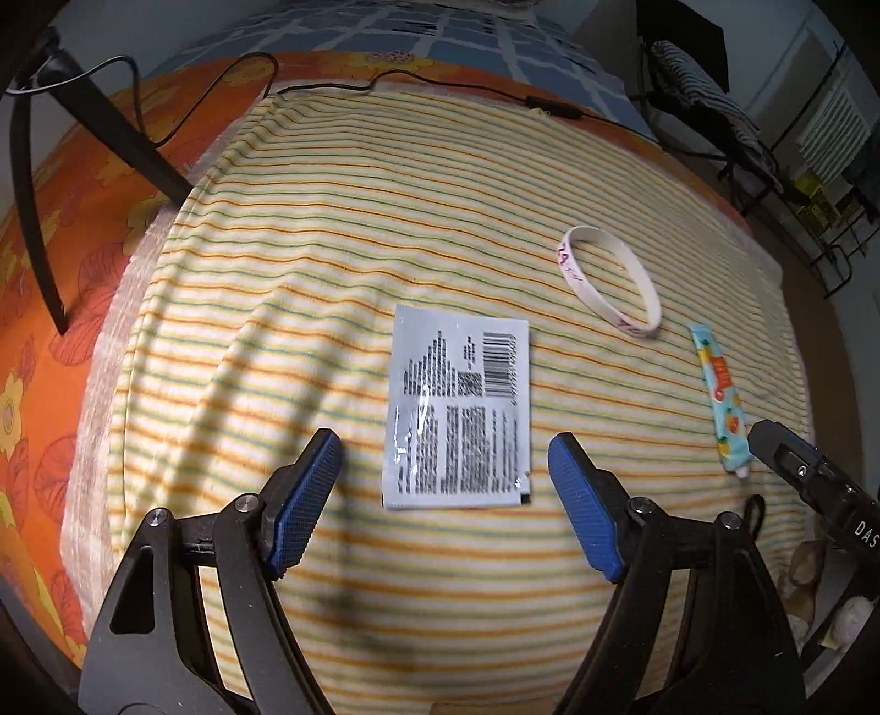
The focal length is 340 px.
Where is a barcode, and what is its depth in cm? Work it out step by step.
Location: (499, 365)
Edges: (499, 333), (499, 396)
Apparent size = 396 − 333 = 63 px
Actual size ≈ 2.7 cm
Distance from the camera = focal length × actual size / apparent size = 340 × 2.7 / 63 = 14.6 cm
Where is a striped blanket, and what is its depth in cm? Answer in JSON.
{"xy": [385, 231], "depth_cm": 15.7}
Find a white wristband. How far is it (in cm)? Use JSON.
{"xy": [609, 281], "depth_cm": 17.5}
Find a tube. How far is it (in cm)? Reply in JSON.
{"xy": [719, 399], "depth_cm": 16.0}
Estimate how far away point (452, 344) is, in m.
0.139
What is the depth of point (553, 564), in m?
0.113
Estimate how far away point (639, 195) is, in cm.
22.4
